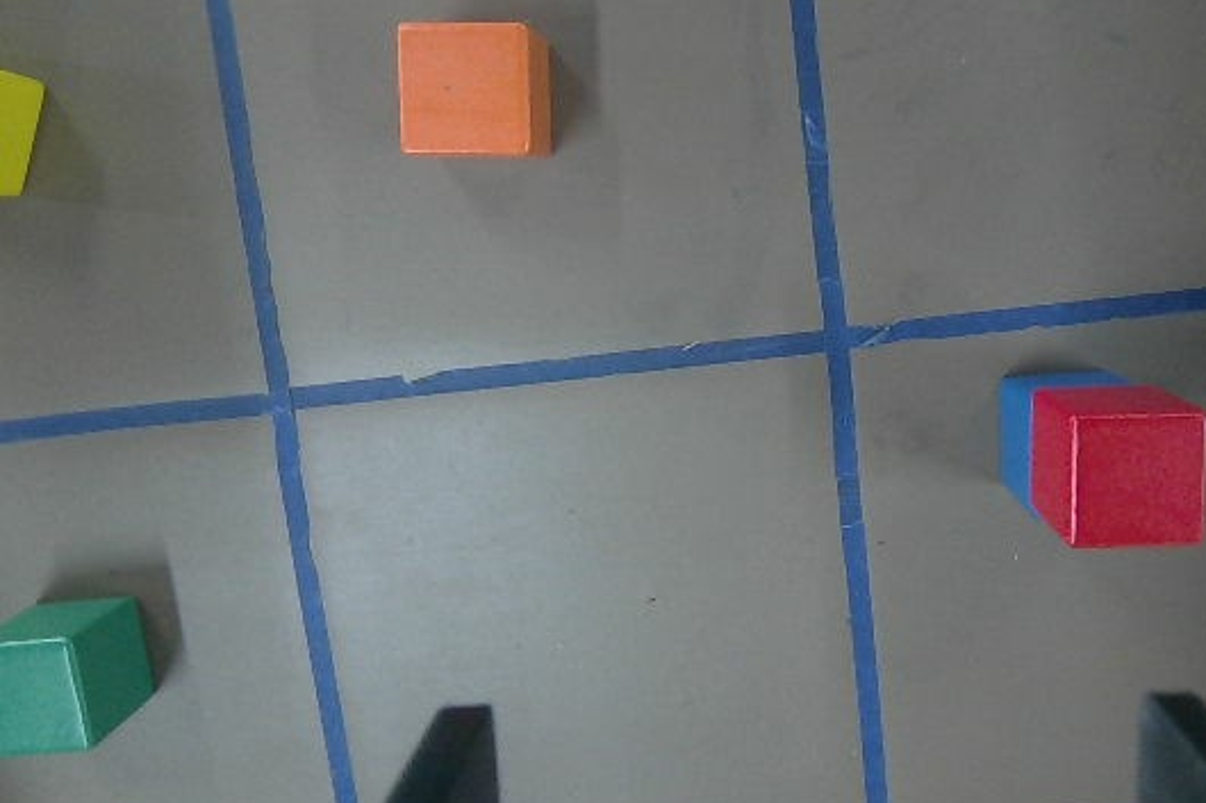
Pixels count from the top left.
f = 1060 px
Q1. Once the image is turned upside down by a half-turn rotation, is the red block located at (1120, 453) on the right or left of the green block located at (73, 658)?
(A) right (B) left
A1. (B)

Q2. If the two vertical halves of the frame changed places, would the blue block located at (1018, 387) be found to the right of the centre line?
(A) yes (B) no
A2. (B)

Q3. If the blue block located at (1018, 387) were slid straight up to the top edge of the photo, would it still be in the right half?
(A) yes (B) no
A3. (A)

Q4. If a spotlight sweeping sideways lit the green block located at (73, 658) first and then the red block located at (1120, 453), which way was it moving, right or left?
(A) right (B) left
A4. (A)

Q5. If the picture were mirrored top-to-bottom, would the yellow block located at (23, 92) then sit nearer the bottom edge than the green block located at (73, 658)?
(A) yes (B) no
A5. (A)

